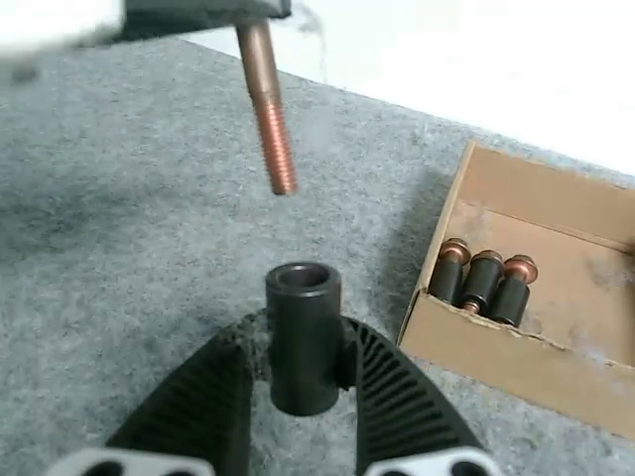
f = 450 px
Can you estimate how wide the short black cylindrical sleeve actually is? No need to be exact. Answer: 2 cm
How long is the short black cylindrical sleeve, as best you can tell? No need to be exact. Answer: 4 cm
